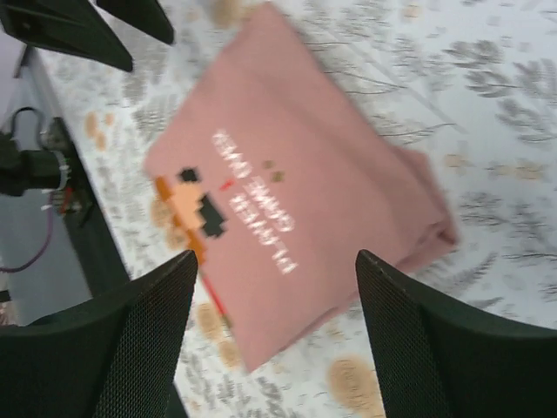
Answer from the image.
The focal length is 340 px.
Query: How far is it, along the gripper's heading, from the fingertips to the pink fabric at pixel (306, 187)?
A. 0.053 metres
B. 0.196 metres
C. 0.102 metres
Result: C.
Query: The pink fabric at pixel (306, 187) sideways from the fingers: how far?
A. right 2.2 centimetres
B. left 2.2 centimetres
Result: A.
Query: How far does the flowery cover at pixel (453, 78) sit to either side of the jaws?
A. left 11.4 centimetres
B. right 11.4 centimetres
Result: B.
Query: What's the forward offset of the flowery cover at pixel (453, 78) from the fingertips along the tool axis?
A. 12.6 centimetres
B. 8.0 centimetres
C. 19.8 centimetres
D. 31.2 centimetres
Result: A.
